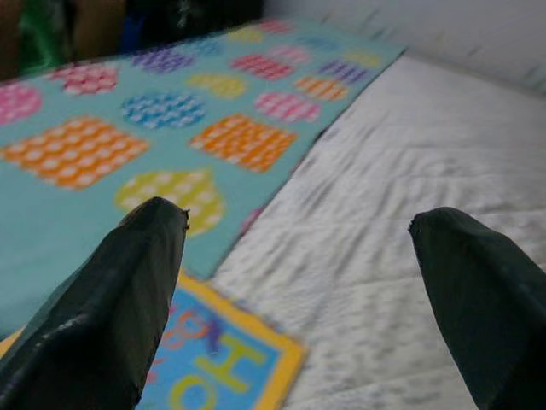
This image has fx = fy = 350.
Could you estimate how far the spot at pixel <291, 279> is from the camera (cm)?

Roughly 34.8 cm.

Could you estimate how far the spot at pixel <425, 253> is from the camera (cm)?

Roughly 9.7 cm.

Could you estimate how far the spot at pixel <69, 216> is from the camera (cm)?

Roughly 35.6 cm.

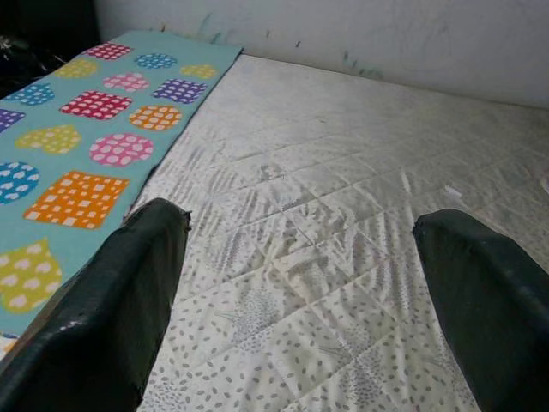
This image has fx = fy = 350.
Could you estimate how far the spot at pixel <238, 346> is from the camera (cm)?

Roughly 45.1 cm.

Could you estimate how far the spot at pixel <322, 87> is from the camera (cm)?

Roughly 115.9 cm.

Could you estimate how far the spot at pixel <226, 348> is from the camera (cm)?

Roughly 44.6 cm.

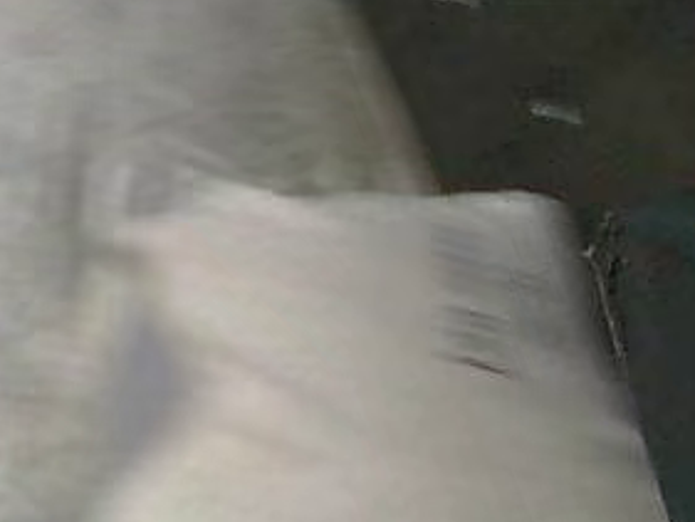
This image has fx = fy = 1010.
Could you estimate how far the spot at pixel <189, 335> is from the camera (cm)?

Roughly 51.7 cm.

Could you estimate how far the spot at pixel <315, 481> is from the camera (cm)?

Roughly 43.1 cm.

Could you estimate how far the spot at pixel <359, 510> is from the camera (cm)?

Roughly 42.5 cm.

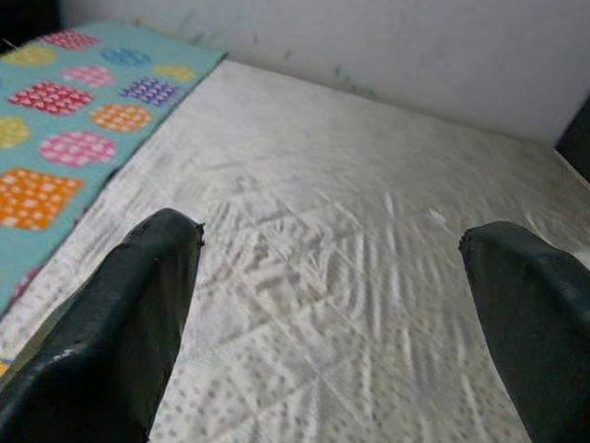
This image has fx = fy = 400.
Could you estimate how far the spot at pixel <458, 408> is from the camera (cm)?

Roughly 51.1 cm.

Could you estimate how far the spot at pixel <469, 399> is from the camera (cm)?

Roughly 52.5 cm.

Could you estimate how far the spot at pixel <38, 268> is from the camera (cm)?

Roughly 53.1 cm.

